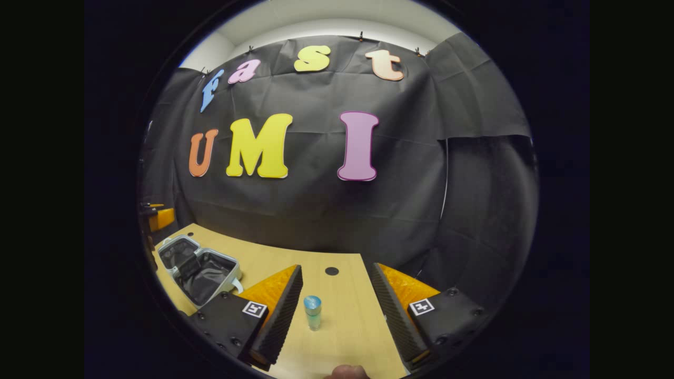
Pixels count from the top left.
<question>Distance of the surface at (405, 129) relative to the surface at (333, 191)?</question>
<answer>Around 48 cm.</answer>
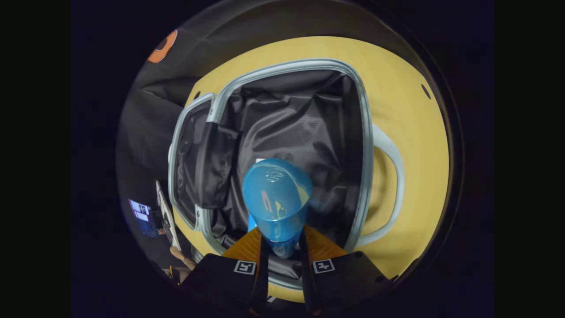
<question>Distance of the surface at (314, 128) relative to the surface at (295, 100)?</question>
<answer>Around 6 cm.</answer>
